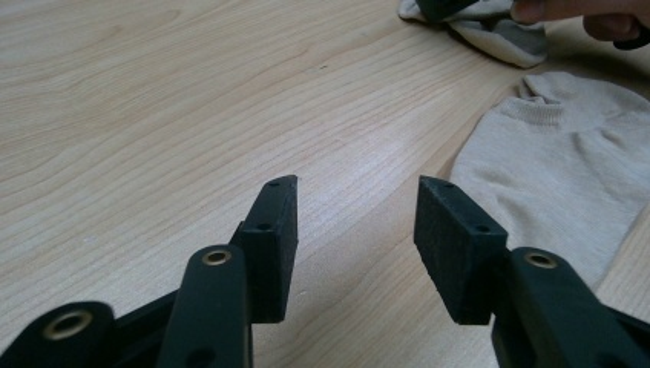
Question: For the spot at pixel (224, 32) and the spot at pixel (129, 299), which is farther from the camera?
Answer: The spot at pixel (224, 32).

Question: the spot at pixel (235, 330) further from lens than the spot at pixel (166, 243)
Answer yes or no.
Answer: No.

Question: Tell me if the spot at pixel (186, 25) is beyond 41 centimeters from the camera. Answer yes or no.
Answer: No.

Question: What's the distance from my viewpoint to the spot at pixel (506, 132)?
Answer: 19.4 centimeters.

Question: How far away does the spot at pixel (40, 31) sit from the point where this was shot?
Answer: 22.1 centimeters.

